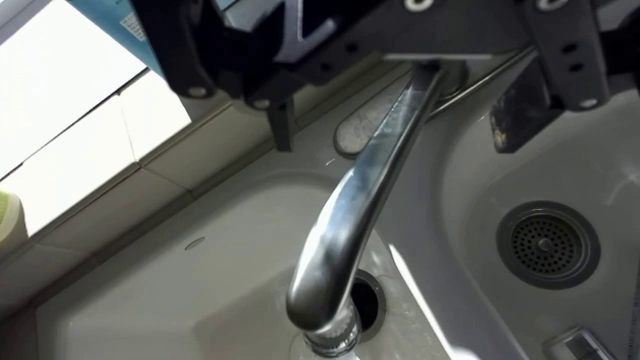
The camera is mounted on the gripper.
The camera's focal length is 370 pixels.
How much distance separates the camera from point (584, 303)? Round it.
12 inches
